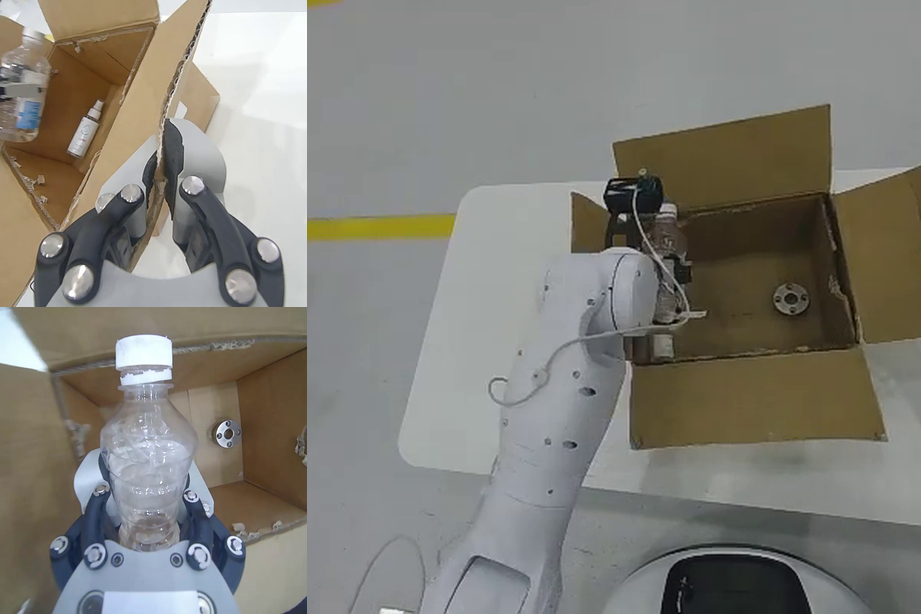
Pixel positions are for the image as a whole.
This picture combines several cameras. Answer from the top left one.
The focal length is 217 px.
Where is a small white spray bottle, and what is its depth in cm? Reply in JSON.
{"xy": [85, 130], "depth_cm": 43.0}
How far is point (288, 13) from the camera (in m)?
0.303
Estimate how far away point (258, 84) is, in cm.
29.9
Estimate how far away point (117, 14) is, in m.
0.257
